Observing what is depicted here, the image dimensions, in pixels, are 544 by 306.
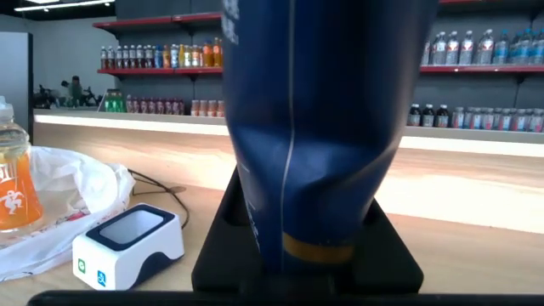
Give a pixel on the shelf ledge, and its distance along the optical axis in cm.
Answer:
(476, 143), 39.3 cm

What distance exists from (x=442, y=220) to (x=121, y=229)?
530 mm

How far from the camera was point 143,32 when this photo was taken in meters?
2.000

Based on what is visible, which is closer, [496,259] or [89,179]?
[496,259]

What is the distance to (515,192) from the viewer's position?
1.426ft

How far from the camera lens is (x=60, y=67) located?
8.807 feet

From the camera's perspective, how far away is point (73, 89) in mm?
2543

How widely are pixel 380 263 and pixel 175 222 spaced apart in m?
0.370

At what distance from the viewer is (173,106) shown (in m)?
1.976

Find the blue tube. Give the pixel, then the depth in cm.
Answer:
(314, 128), 4.8 cm

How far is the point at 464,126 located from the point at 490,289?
1387mm

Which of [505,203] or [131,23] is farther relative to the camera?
[131,23]

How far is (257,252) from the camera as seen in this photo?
0.072 meters

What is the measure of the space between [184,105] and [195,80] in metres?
0.206

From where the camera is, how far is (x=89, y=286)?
352 millimetres

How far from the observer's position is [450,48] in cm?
146.1

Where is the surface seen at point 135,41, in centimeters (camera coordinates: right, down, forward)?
(-97.7, -81.9, 202.2)

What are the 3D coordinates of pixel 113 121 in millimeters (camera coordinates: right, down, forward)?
(-355, -74, 632)
